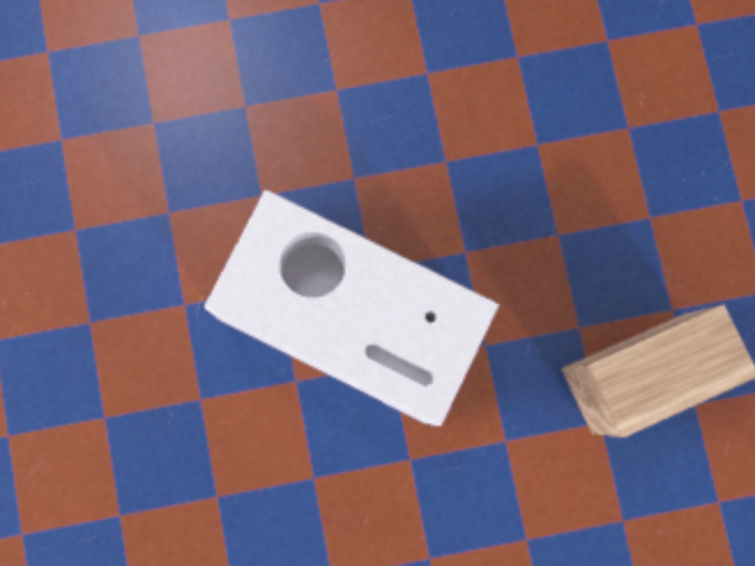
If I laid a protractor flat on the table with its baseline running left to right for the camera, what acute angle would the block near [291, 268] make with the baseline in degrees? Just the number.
26
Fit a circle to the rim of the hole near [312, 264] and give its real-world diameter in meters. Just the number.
0.026
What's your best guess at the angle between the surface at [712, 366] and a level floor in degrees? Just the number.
0
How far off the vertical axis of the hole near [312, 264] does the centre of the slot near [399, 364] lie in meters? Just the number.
0.052
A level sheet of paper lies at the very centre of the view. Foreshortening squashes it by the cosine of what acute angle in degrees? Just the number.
9
